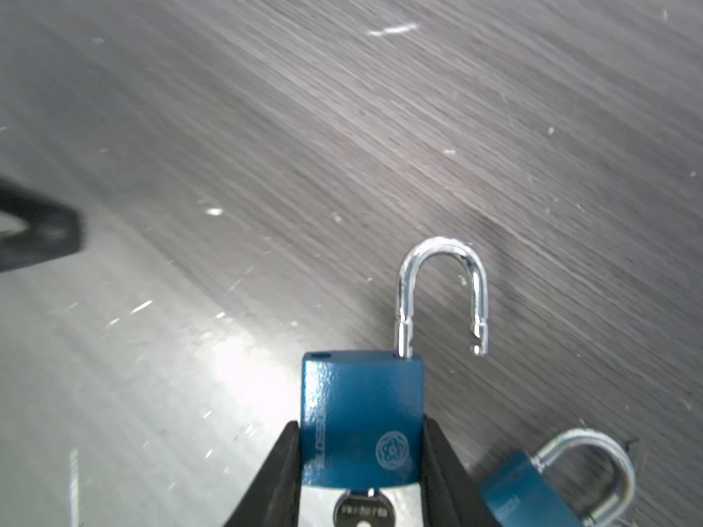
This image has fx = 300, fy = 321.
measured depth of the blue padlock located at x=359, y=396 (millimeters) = 85
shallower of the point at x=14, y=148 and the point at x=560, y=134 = point at x=560, y=134
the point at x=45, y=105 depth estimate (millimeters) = 170
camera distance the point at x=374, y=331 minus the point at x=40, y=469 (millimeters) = -24
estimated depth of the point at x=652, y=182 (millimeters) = 116
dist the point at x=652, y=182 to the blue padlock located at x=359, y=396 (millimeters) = 141
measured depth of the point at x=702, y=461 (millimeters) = 106
